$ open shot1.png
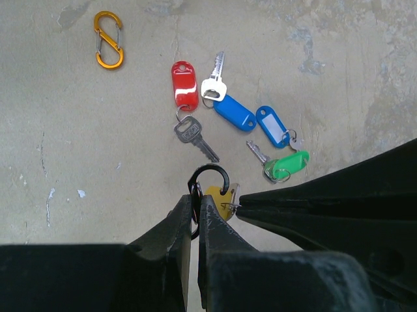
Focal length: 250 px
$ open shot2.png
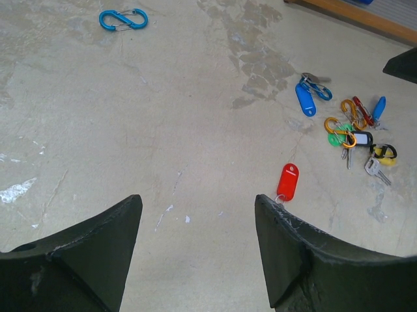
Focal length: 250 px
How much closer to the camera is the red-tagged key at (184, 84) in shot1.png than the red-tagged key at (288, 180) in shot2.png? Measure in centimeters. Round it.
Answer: 7 cm.
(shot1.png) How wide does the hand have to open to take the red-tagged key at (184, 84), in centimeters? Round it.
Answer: Approximately 2 cm.
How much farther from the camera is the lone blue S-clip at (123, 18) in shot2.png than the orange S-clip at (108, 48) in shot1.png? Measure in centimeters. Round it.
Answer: 5 cm.
